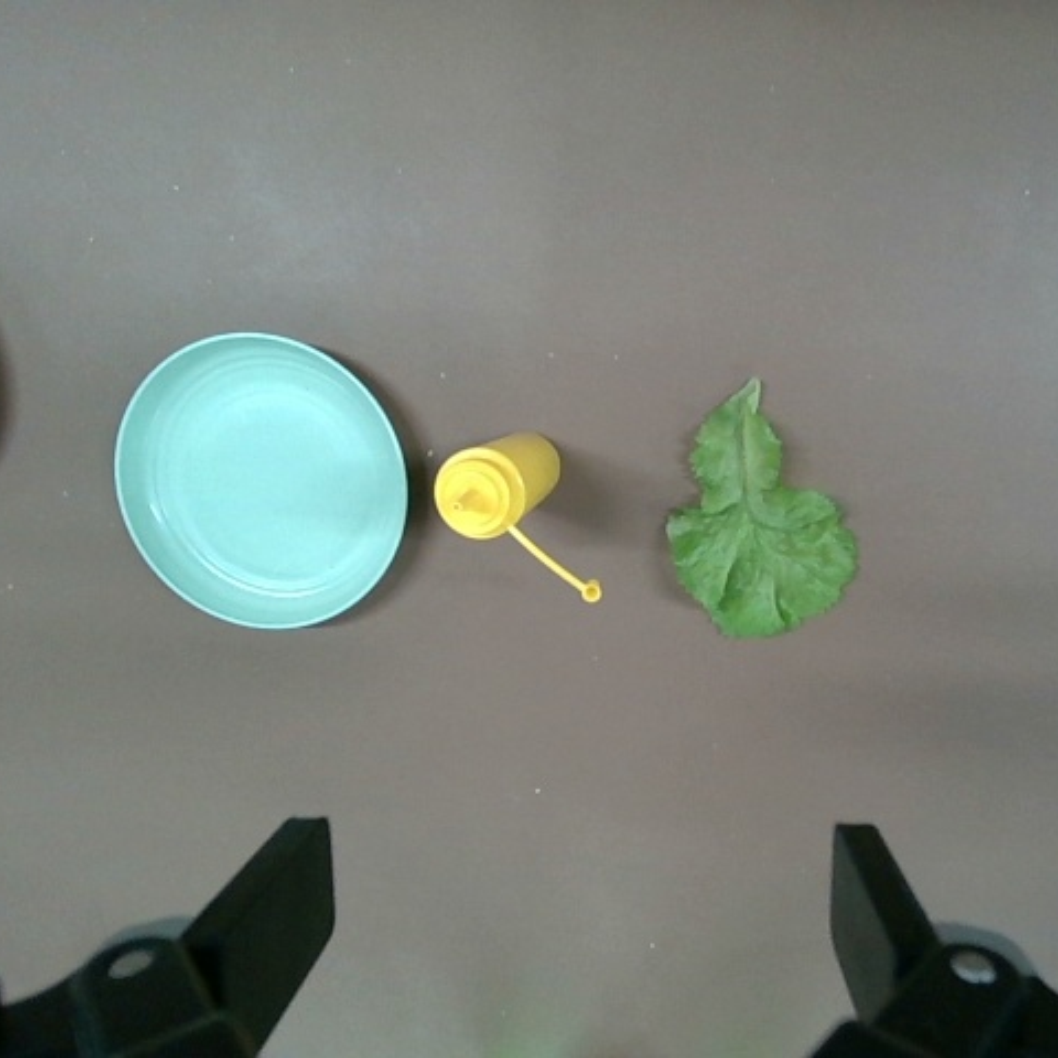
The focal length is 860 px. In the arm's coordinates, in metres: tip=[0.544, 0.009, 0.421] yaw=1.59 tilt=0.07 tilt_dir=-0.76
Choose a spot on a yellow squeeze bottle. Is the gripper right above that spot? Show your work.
Yellow squeeze bottle: at (492, 483)
Spot straight below the gripper: (657, 515)
Offset right in the picture: about -0.077 m
Offset up in the picture: about 0.039 m
Picture right, in the arm's axes = (cos(yaw), sin(yaw)) = (cos(1.59), sin(1.59)) = (-0.019, 1.000)
Picture up, in the arm's axes = (-sin(yaw), cos(yaw)) = (-1.000, -0.019)
Move = offset right * picture right + offset up * picture up = -0.077 * (-0.019, 1.000) + 0.039 * (-1.000, -0.019) = (-0.038, -0.078) m
New position = tip + move = (0.544, 0.009) + (-0.038, -0.078) = (0.506, -0.069) m
Length of the move = sqrt((-0.038)^2 + (-0.078)^2) = 0.087 m
Lined up (within 0.02 m)? 0.087 >= 0.02, so no
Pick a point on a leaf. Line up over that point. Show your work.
Leaf: at (765, 549)
Spot straight below the gripper: (657, 515)
Offset right in the picture: about 0.073 m
Offset up in the picture: about -0.021 m
Picture right, in the arm's axes = (cos(yaw), sin(yaw)) = (cos(1.59), sin(1.59)) = (-0.019, 1.000)
Picture up, in the arm's axes = (-sin(yaw), cos(yaw)) = (-1.000, -0.019)
Move = offset right * picture right + offset up * picture up = 0.073 * (-0.019, 1.000) + (-0.021) * (-1.000, -0.019) = (0.020, 0.073) m
New position = tip + move = (0.544, 0.009) + (0.020, 0.073) = (0.564, 0.082) m
Length of the move = sqrt(0.020^2 + 0.073^2) = 0.076 m
Lined up before the move (within 0.02 m)? 0.076 >= 0.02, so no
